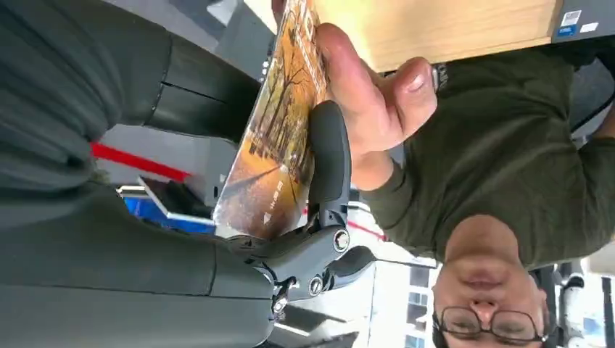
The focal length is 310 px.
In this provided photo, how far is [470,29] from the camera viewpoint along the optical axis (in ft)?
1.770

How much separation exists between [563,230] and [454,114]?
0.301m

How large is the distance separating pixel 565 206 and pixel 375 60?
45.6cm

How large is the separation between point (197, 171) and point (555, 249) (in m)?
1.169

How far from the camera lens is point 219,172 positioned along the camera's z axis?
1331mm

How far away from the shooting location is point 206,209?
123.7cm

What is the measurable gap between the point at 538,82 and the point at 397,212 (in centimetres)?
41.2

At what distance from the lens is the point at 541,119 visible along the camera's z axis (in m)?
0.628

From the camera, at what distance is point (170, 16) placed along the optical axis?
164.5 centimetres

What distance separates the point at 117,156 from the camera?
1.208 m

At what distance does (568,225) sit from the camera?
56.5cm

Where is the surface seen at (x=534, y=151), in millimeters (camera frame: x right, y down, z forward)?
(433, -46, 593)

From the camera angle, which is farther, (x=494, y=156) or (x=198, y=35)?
(x=198, y=35)

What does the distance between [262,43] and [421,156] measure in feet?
3.855

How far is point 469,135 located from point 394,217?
0.755ft

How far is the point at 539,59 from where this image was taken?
68.3 cm

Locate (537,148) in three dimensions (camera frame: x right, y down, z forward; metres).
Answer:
(0.438, -0.053, 0.594)

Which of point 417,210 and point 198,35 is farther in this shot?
point 198,35

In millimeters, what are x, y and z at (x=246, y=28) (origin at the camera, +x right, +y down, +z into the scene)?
(-286, -691, 1465)

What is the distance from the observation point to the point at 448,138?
0.666m
